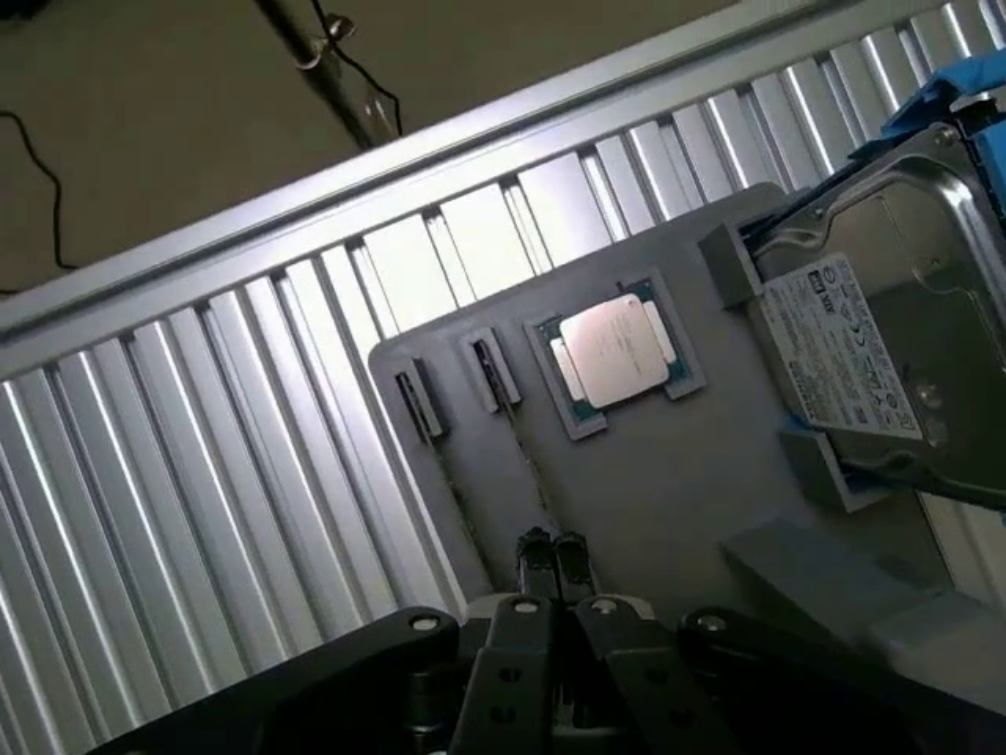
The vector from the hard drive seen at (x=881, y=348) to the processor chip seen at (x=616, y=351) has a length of 106 mm.
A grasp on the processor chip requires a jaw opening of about 48 mm.
